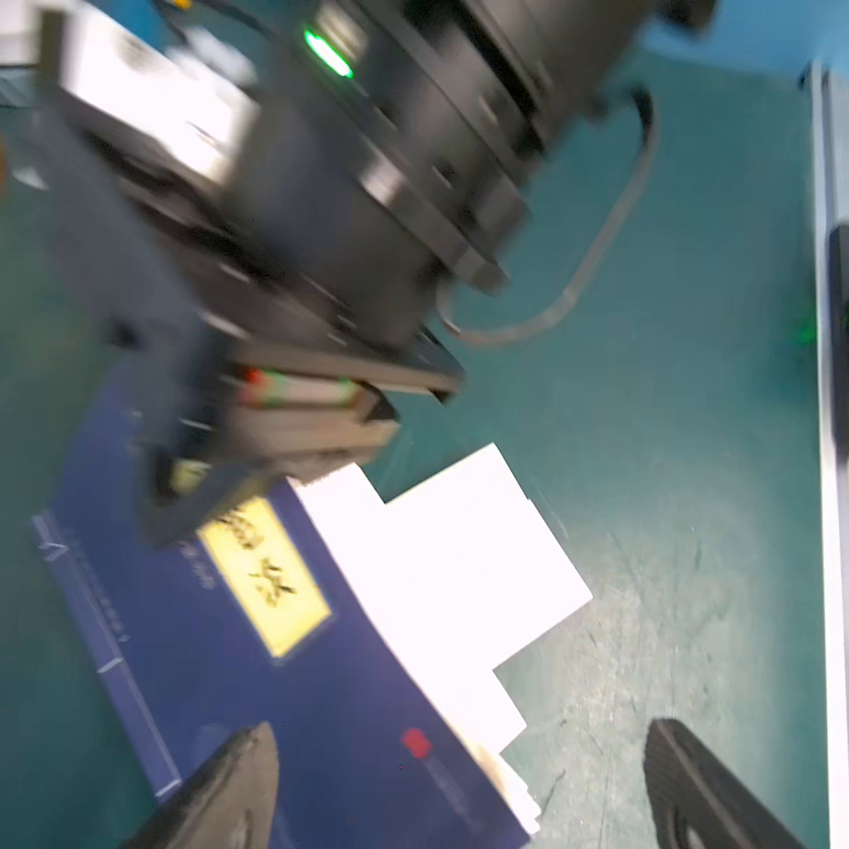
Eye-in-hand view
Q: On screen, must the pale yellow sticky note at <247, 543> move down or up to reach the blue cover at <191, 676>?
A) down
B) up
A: A)
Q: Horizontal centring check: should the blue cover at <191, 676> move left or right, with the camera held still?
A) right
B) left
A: A)
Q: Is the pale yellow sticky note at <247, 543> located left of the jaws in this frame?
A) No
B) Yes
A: B)
